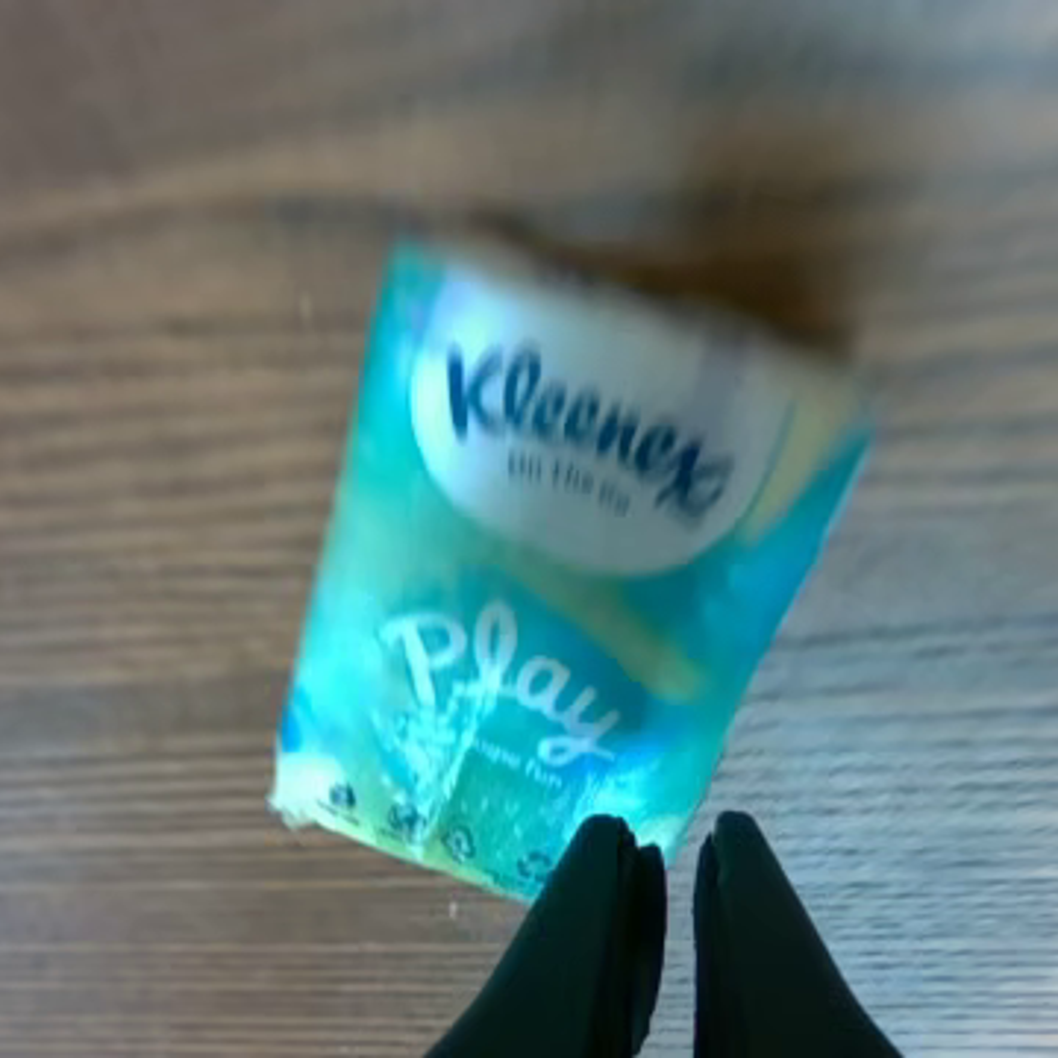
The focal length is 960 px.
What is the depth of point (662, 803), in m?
0.109
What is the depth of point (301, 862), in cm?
15.8
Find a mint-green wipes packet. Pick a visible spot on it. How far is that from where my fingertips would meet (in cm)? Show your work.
Where the fingertips would meet: at (633, 869), depth ≈ 9.5 cm
Mint-green wipes packet: at (603, 454), depth ≈ 9.5 cm
Ahead = object depth − fingertip depth = 9.5 − 9.5 = 0.0 cm
Right of the fingertips ≈ -0.3 cm
Down from the fingertips ≈ -4.1 cm
Distance = √(ahead² + right² + down²) = √(0.0² + (-0.3)² + (-4.1)²) = 4.1 cm
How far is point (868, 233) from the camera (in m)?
0.112
